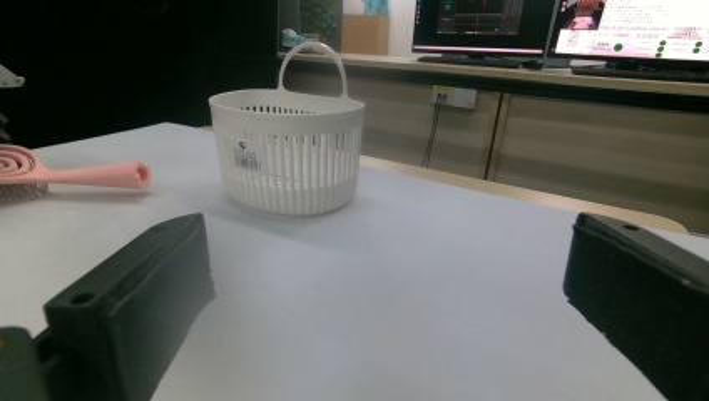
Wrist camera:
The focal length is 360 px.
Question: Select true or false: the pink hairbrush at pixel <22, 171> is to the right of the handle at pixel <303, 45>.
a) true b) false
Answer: b

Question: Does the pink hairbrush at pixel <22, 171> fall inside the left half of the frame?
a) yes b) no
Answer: a

